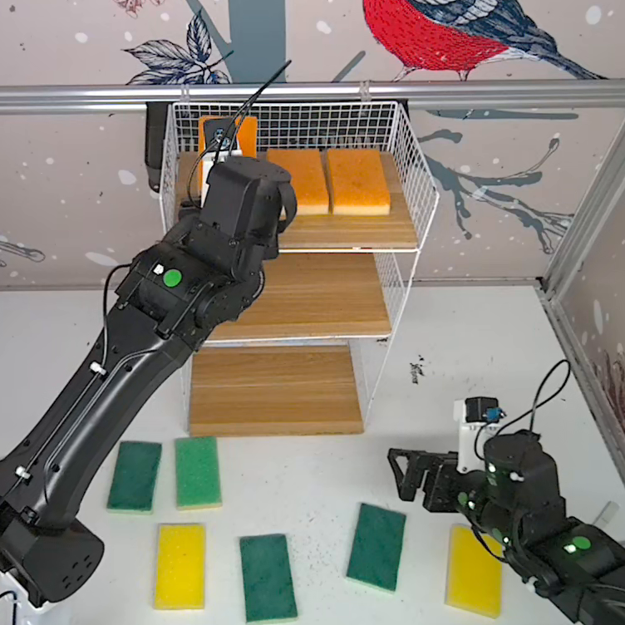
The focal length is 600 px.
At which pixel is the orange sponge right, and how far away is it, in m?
(358, 184), 0.745 m
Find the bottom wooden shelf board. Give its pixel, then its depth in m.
(235, 391), 1.059 m
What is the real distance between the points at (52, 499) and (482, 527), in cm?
47.7
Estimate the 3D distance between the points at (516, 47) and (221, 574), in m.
0.902
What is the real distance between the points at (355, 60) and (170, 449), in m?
0.685
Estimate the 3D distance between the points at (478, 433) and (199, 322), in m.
0.393
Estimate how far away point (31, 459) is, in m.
0.465
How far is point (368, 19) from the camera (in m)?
0.895
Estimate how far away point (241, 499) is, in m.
0.944
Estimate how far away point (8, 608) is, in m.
0.564
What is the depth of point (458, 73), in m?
0.953
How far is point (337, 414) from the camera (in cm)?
103.2
